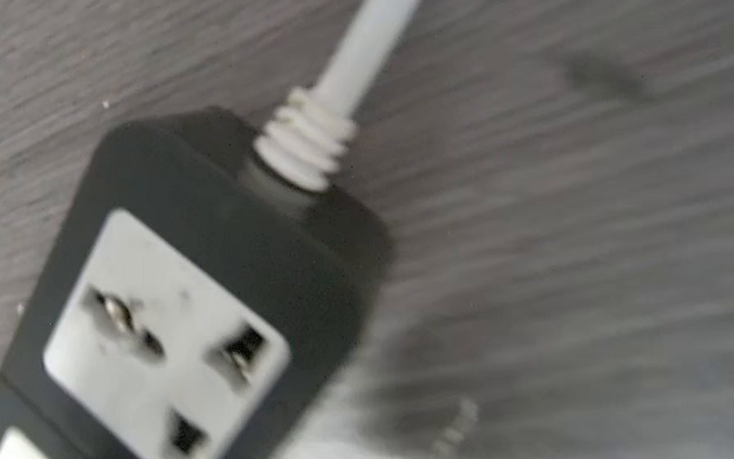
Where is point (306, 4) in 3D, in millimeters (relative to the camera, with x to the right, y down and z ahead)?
(-11, -37, 100)

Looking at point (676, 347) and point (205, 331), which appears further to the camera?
point (676, 347)

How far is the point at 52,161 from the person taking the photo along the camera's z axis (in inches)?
4.41

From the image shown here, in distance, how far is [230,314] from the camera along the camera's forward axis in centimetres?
7.2

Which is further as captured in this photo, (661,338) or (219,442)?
(661,338)

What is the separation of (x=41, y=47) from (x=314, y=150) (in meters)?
0.071

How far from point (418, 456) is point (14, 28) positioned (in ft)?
0.395

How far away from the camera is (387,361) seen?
0.113m

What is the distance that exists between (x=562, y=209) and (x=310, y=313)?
1.98 inches

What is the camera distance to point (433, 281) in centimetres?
10.8

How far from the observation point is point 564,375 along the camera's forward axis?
109 mm

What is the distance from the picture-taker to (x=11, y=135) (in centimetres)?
11.2

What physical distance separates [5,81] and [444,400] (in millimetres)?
114

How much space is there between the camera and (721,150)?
0.099 meters

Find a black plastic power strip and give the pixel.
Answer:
(169,177)

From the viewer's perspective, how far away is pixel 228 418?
75 millimetres

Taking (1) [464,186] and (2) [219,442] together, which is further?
(1) [464,186]

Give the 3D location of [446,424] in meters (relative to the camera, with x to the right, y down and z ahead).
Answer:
(0.013, 0.034, 0.114)
